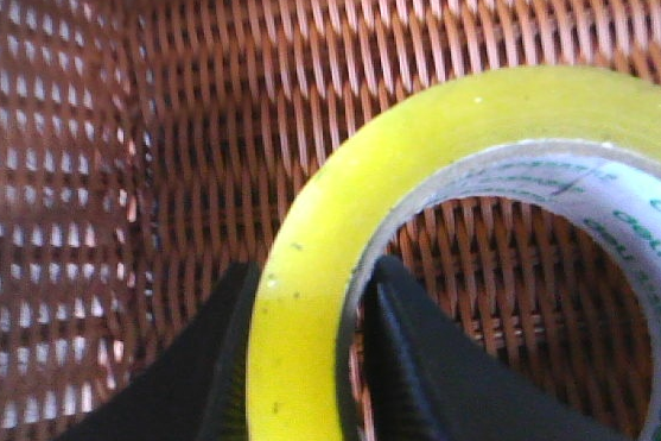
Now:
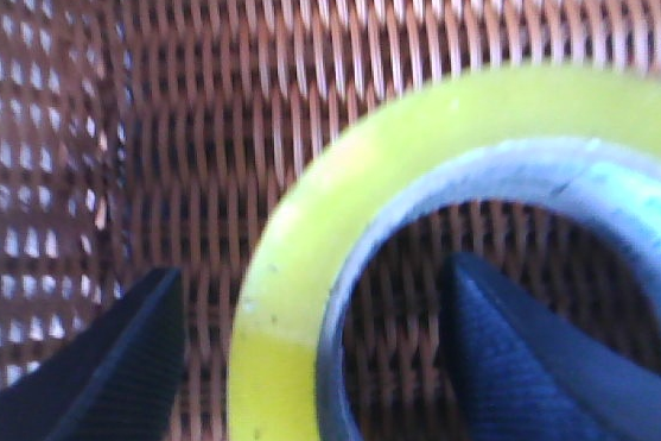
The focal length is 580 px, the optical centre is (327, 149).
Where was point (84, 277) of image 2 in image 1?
[120, 264]
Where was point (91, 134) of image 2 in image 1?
[121, 142]
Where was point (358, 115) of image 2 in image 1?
[355, 111]
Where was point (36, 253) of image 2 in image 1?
[77, 245]
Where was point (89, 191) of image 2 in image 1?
[121, 190]
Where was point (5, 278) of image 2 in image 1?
[51, 267]
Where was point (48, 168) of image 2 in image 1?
[85, 172]
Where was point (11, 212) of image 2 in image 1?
[55, 210]
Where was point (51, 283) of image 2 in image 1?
[91, 270]
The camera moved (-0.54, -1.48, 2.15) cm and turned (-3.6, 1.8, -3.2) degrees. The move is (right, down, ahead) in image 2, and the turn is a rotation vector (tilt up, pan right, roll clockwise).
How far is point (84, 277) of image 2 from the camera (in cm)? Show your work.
In image 1: (120, 264)
Lens distortion: small
Without the rotation = (120, 264) rotated by (3.6, -1.8, 3.2) degrees = (96, 215)
Parallax in y = 215 - 277 = -62 px
Pixels from centre = 215 - 149 = 66 px
Depth = (focal length * move down - pixels from centre * move ahead) / parallax = (580 * (-1.48) - 66 * 2.15) / (-62) = (-858.4 - 141.9) / (-62) = -1000.3 / (-62) = 16.1 cm
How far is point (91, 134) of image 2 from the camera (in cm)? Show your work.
In image 1: (121, 142)
Lens distortion: small
Without the rotation = (121, 142) rotated by (3.6, -1.8, 3.2) degrees = (101, 93)
Parallax in y = 93 - 134 = -41 px
Pixels from centre = 93 - 149 = -56 px
Depth = (focal length * move down - pixels from centre * move ahead) / parallax = (580 * (-1.48) - (-56) * 2.15) / (-41) = (-858.4 - (-120.4)) / (-41) = -738 / (-41) = 18.0 cm
